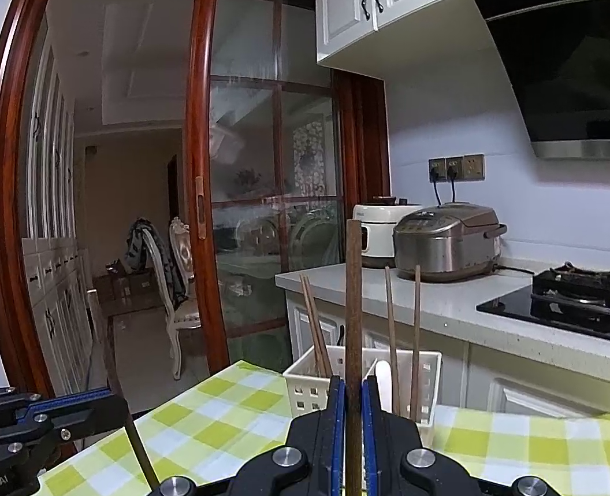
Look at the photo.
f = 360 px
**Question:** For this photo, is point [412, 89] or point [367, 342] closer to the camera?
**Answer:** Point [367, 342].

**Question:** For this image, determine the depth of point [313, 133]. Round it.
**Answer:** 1.5 metres.

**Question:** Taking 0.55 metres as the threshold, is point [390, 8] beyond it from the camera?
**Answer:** Yes.

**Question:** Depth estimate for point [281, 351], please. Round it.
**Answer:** 1.5 metres.

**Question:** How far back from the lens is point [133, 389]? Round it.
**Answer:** 2.1 metres.

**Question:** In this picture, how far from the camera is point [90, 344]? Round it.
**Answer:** 3.0 metres.

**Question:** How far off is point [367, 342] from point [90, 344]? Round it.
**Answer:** 3.2 metres.

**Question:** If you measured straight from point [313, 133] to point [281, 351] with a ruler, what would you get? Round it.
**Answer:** 1.0 metres.

